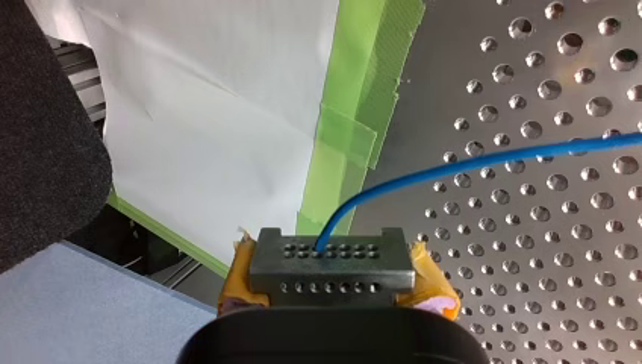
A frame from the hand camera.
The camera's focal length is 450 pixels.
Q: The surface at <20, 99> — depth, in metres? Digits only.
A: 0.417
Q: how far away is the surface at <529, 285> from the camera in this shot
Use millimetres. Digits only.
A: 252
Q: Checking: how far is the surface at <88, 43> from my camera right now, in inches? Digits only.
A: 16.6
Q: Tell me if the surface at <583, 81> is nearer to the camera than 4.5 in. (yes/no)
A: no
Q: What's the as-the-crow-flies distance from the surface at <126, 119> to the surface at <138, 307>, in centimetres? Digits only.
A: 19.1
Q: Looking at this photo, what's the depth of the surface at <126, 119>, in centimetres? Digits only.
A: 43.9
